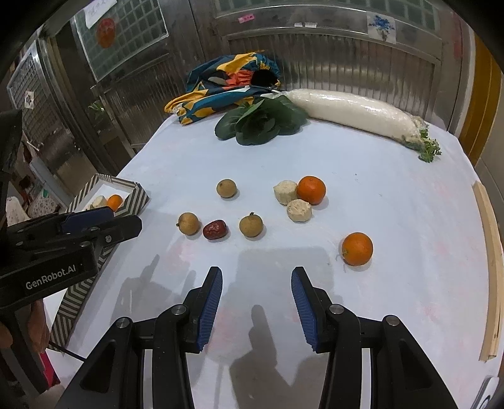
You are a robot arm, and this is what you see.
Looking at the dark red wrinkled date and the colourful fabric at (x=219, y=83), the one further back is the colourful fabric.
To grasp the small orange at (x=310, y=189), the gripper must open about 3 cm.
